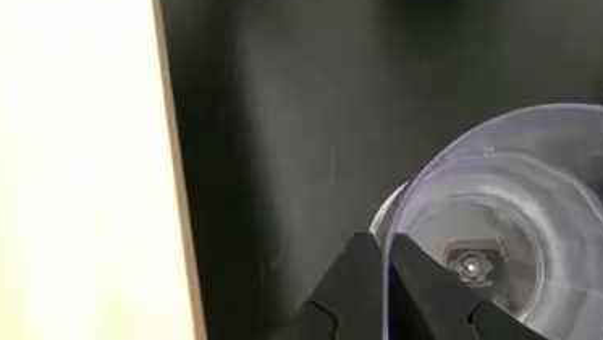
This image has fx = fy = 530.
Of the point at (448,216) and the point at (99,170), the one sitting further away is the point at (99,170).
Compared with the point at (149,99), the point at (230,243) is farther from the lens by 12.1 cm.
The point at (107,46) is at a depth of 22.0 cm.
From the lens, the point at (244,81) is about 37.3 cm away.
